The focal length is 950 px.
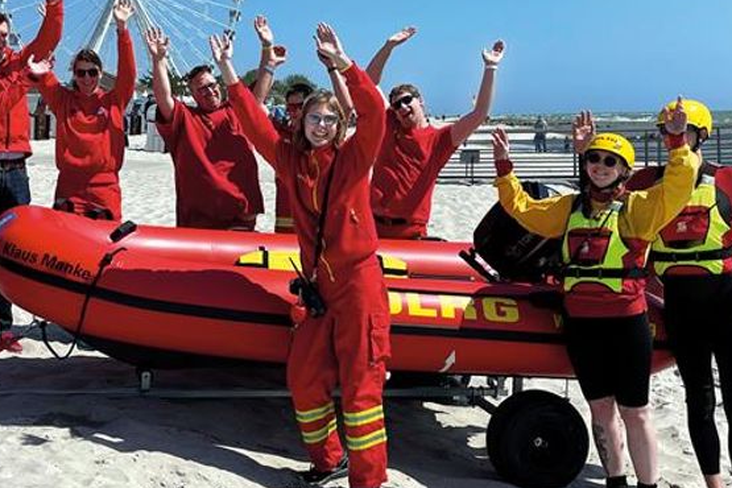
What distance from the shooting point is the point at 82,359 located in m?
5.04

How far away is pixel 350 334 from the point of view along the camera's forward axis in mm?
3417

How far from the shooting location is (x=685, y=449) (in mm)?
4461

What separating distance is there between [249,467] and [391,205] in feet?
4.85

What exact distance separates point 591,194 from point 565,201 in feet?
0.39

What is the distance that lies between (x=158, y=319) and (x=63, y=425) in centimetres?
60

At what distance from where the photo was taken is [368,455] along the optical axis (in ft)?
11.3

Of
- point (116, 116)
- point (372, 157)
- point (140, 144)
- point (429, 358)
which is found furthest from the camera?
point (140, 144)

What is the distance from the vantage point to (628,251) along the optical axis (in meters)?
3.49

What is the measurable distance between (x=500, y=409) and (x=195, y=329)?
1274 millimetres

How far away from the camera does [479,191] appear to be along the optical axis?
16.1m

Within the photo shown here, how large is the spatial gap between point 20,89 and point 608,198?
2.62m

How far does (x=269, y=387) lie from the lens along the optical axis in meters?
4.64

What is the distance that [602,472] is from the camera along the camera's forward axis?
164 inches

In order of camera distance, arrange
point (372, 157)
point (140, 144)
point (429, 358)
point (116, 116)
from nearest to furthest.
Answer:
point (372, 157) → point (429, 358) → point (116, 116) → point (140, 144)

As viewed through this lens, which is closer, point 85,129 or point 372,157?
point 372,157

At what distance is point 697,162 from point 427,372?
1363mm

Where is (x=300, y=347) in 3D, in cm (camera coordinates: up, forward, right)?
(-38, 352, -24)

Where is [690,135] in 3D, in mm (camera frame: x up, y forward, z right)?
(397, 3534, 1173)

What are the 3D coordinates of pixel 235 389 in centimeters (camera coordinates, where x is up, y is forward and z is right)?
(-64, 421, -58)

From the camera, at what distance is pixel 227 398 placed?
4.48 metres

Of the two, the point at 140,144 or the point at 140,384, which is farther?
the point at 140,144
